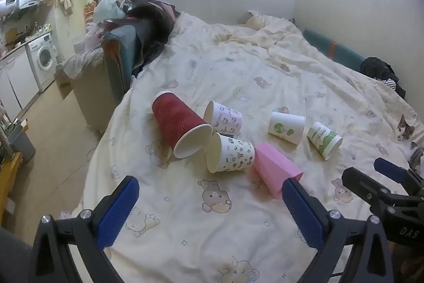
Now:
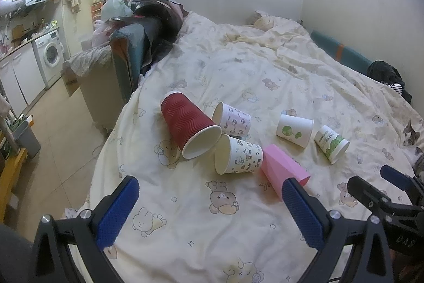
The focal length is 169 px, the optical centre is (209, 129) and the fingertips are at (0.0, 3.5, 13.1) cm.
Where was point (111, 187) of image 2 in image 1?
[105, 188]
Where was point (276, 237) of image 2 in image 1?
[270, 235]
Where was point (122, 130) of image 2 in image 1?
[114, 131]
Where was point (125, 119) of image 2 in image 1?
[117, 120]
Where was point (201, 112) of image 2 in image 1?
[192, 112]
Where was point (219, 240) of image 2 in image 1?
[212, 239]
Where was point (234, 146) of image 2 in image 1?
[225, 144]
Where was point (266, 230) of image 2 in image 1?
[260, 229]
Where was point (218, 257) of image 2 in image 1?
[212, 256]
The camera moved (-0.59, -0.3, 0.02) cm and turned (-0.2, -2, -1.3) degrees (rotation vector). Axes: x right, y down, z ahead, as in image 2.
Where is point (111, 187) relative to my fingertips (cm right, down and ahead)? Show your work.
Same point in image 1: (105, 188)
Lens distortion: too large to triangulate
Depth ≈ 23.2 cm
Right of the camera ≈ -16.2 cm
Down from the camera ≈ 9.5 cm
Offset = (right, down, depth) − fingertips = (-16.2, 9.5, 23.2) − (0.0, 3.5, 13.1) = (-16.2, 6.0, 10.1) cm
Between the fingers? no
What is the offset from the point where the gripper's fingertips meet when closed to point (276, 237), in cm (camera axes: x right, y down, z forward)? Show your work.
Same point in image 1: (270, 235)
Lens distortion: too large to triangulate
Depth ≈ 20.9 cm
Right of the camera ≈ 10.3 cm
Down from the camera ≈ 16.8 cm
Offset = (right, down, depth) − fingertips = (10.3, 16.8, 20.9) − (0.0, 3.5, 13.1) = (10.3, 13.3, 7.8) cm
Between the fingers? no
